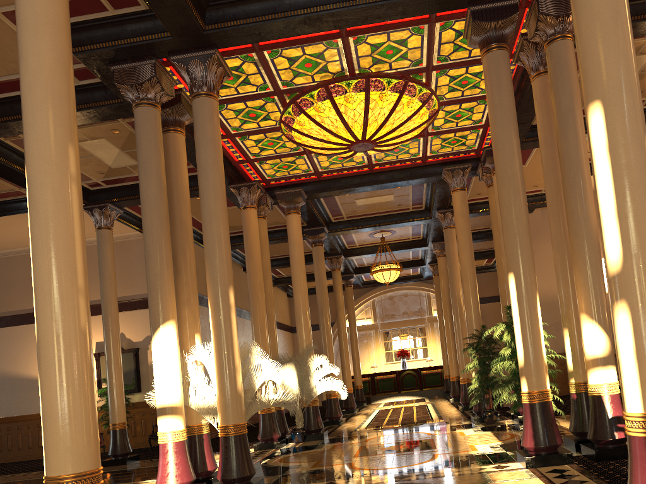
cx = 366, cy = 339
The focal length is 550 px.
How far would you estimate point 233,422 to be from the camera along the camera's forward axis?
7.10m

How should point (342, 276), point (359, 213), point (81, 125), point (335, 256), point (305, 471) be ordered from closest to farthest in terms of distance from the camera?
point (305, 471), point (81, 125), point (359, 213), point (335, 256), point (342, 276)

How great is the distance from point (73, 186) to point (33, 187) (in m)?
0.25

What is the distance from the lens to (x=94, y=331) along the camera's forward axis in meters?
16.1

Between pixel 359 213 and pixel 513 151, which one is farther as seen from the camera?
pixel 359 213

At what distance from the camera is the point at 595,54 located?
3.58m

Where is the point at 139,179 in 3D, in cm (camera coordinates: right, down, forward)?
(-310, -217, 743)

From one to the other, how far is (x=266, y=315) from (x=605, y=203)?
31.1 feet

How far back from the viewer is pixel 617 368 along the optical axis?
17.1 meters

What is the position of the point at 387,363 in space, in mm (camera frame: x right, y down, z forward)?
(1113, 1246, 28827)

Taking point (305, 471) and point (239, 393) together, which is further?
point (305, 471)

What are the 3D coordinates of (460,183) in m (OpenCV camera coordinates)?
(2.13, -3.62, 12.66)

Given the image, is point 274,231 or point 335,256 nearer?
point 274,231

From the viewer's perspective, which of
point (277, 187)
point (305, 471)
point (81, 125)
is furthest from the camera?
point (277, 187)

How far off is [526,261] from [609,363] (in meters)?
1.63

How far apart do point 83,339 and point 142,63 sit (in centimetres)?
516

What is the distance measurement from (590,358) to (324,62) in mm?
5895

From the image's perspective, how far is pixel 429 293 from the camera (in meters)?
28.8

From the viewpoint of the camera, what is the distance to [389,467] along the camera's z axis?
7867 mm

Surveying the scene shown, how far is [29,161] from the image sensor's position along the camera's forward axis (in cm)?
384

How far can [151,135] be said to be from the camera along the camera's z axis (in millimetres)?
7438

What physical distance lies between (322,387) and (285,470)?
3.76 m

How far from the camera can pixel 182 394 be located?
7.35 m
